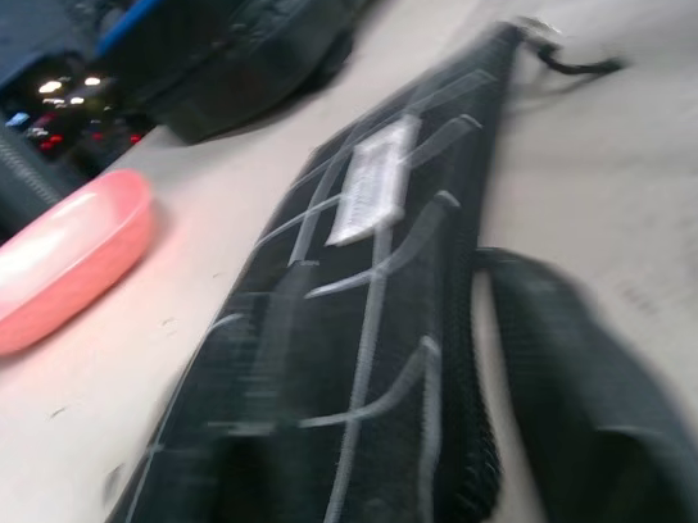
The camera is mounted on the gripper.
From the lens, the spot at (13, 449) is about 21.7 cm away.
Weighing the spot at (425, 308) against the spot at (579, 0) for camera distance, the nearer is the spot at (425, 308).
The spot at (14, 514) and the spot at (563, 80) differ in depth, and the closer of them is the spot at (14, 514).
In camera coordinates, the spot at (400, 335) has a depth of 8.5 cm.
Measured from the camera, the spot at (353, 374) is 8.0 cm away.
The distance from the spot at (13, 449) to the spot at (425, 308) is 21.5 cm.
